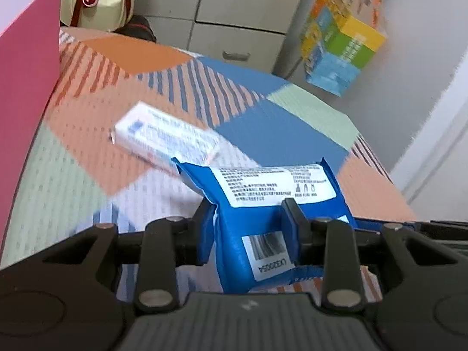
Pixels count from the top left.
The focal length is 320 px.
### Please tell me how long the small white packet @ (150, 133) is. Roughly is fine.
8 cm end to end.

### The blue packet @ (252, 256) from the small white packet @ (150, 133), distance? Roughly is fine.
Approximately 14 cm.

